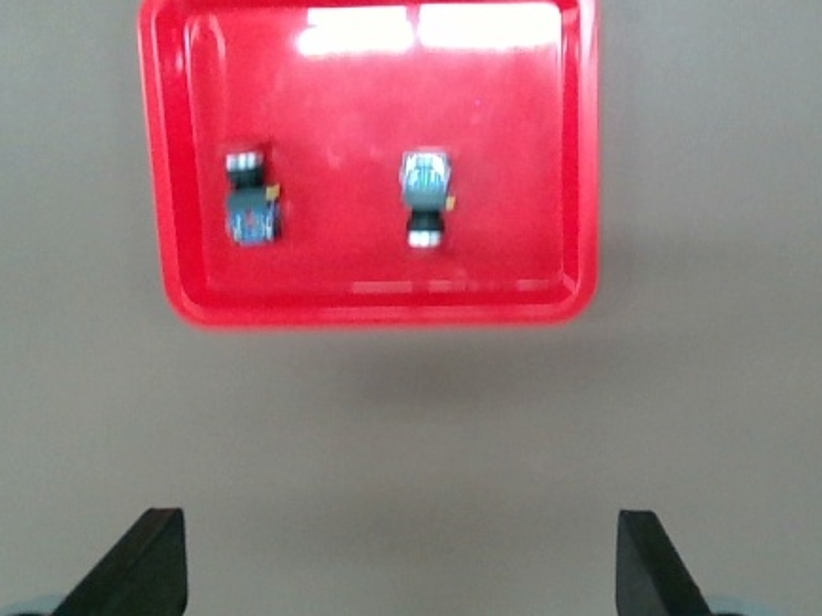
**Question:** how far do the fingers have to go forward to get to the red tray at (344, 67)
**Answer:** About 40.8 cm along the axis.

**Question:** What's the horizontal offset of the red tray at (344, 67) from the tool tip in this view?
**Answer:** Estimate: 7.0 cm left.

